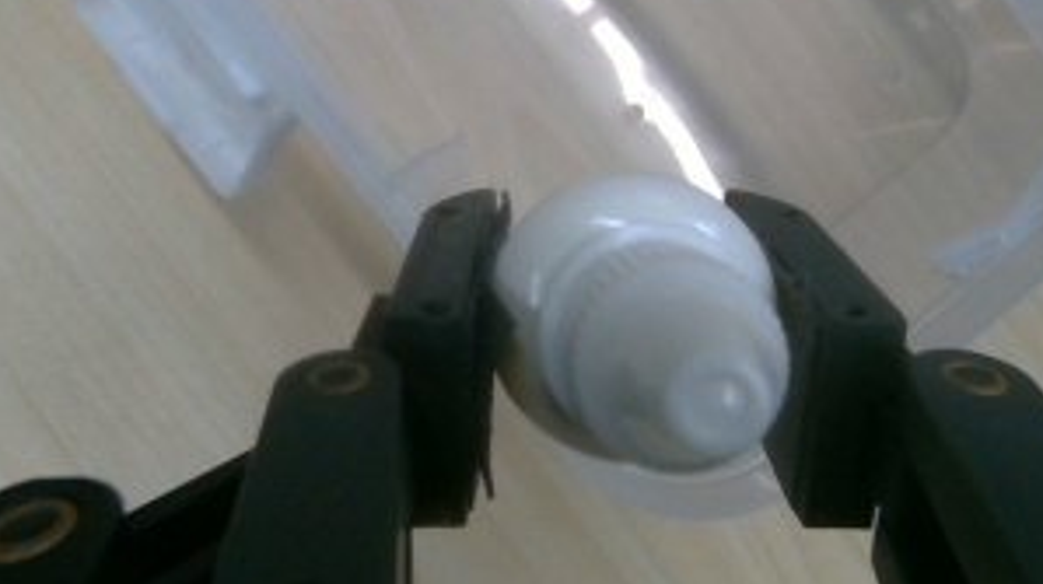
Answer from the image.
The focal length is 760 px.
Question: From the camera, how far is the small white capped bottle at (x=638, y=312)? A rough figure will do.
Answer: About 7 centimetres.

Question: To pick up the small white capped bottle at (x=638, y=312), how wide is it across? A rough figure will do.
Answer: About 3 centimetres.

